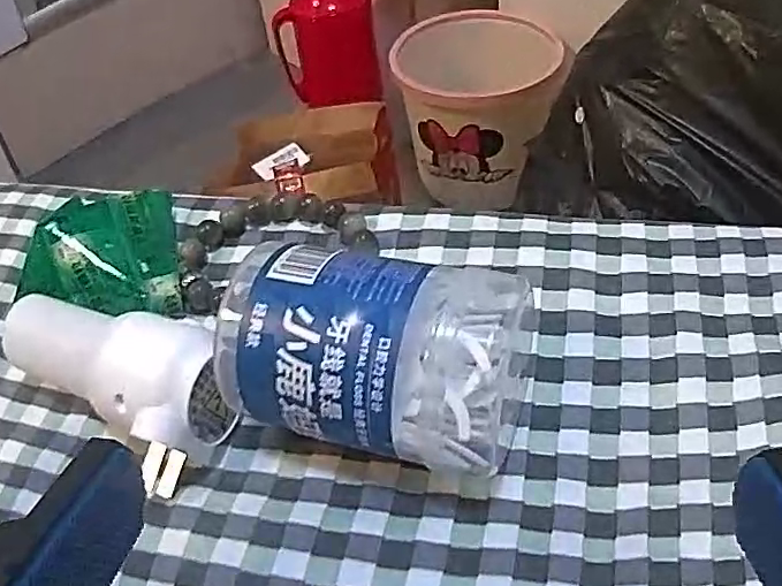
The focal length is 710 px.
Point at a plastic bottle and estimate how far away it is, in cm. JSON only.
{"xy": [356, 350], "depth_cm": 19.2}
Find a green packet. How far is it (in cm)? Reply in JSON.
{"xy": [99, 251], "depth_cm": 26.6}
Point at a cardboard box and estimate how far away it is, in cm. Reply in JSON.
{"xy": [349, 142], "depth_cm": 78.2}
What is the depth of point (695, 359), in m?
0.24
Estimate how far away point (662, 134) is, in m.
0.69
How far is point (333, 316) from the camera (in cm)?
19.6
